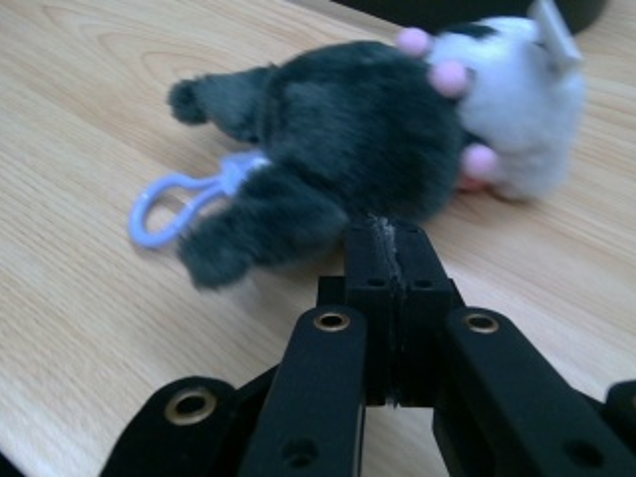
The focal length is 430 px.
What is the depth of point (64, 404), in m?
0.112
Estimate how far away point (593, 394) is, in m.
0.117
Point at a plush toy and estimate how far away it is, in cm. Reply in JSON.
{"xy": [350, 124], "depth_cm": 11.5}
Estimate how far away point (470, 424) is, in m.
0.067
